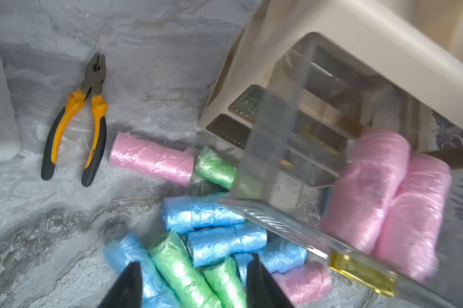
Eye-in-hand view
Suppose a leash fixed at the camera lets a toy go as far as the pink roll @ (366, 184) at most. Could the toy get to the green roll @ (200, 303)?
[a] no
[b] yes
a

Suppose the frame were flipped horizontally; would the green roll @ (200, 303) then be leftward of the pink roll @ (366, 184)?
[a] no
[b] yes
a

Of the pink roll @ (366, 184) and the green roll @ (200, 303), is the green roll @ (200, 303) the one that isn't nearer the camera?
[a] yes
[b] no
a

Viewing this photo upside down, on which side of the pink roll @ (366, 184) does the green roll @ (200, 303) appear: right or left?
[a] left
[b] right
b

